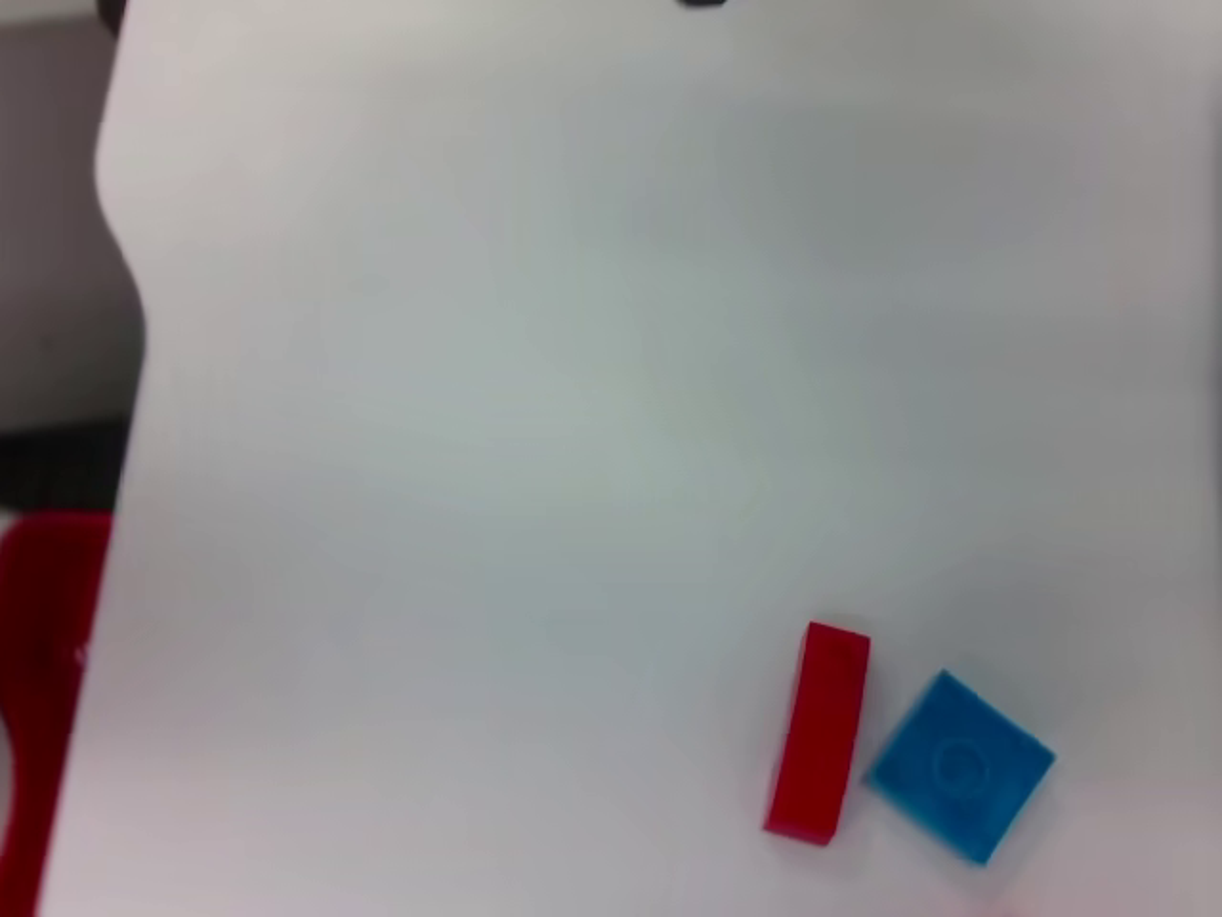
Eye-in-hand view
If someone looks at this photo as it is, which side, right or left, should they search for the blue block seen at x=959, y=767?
right

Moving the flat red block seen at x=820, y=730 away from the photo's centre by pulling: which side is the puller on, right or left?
right

